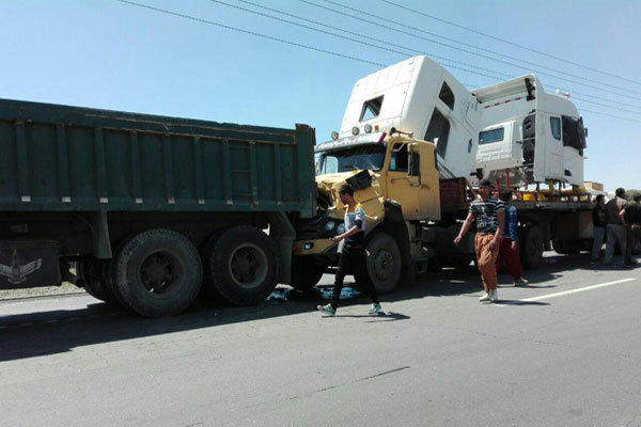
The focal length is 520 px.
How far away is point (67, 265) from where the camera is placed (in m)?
7.05

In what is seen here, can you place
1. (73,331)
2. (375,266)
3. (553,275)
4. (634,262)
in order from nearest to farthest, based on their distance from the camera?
(73,331), (375,266), (553,275), (634,262)

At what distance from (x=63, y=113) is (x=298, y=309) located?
4107 mm

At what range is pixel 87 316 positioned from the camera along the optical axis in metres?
7.62

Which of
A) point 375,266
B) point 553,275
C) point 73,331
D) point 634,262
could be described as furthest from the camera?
point 634,262

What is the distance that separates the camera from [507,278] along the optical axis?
35.8 feet

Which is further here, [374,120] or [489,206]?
[374,120]

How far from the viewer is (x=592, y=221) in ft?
47.0

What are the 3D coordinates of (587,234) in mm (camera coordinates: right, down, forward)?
(7398, 578, 14328)

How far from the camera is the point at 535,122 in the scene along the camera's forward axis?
12.9m

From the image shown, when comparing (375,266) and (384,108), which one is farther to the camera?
(384,108)

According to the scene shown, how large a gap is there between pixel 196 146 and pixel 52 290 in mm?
5404

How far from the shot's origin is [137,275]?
6801mm

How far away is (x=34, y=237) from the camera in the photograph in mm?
6512

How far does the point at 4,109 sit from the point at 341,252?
15.0 ft

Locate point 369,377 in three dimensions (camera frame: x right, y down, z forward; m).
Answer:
(0.40, 1.35, 4.25)

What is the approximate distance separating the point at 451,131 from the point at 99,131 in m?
7.52

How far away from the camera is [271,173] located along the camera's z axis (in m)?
8.24

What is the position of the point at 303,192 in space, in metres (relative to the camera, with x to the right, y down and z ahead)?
(-0.27, -0.34, 8.49)

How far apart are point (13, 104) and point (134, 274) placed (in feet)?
8.13

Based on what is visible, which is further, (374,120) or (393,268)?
(374,120)

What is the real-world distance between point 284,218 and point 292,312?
5.36 feet

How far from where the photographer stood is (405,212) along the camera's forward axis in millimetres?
9422
